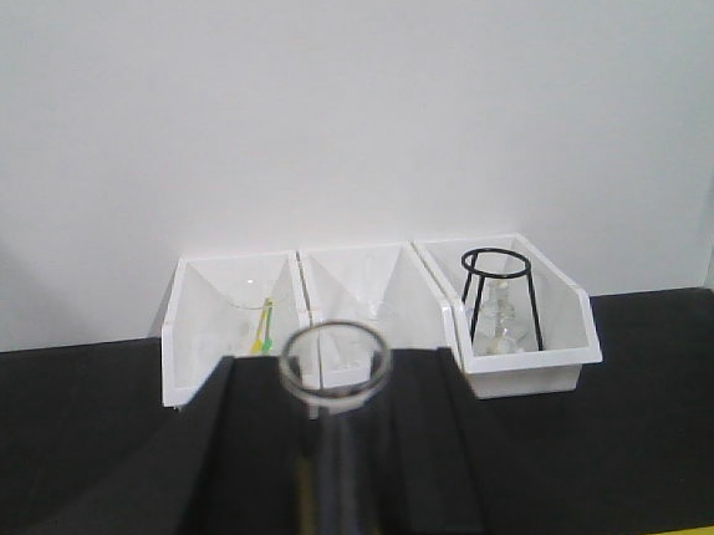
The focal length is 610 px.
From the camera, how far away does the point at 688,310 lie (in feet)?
2.95

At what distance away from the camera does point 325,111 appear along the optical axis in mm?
752

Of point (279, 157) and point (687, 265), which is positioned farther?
point (687, 265)

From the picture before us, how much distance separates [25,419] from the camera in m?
0.68

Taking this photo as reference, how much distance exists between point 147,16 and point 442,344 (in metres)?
0.49

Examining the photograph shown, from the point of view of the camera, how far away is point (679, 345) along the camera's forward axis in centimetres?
81.7

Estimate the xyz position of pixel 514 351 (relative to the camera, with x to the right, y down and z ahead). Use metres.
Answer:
(0.197, 0.105, 0.782)

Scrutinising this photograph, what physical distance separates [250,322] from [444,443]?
68.8cm

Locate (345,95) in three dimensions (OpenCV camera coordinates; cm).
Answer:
(-1.4, -21.3, 74.8)

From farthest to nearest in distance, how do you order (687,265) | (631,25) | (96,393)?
(687,265) > (631,25) > (96,393)

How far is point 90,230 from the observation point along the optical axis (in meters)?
0.76

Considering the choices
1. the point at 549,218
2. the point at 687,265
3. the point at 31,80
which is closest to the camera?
the point at 31,80

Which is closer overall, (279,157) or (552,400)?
(552,400)

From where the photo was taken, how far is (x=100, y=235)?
30.18 inches

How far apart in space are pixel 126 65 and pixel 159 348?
0.36 meters

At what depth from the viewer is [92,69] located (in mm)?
684

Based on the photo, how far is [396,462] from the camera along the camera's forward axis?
86mm

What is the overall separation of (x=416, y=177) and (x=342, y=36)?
0.20 m

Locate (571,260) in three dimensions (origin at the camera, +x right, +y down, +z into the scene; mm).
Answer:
(312, -10, 909)

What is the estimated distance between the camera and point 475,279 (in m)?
0.77

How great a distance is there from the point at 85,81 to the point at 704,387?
0.80m

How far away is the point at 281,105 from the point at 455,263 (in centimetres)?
31.3

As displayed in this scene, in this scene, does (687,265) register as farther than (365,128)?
Yes
